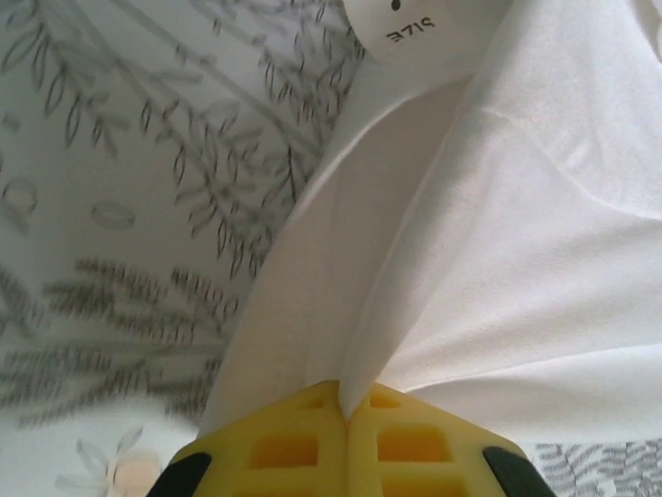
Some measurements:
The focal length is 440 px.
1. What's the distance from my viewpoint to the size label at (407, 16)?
Around 10.2cm.
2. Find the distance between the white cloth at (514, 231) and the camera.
Around 11.9cm.
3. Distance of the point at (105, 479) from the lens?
Around 10.1cm.
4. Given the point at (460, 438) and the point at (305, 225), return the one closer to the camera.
The point at (460, 438).
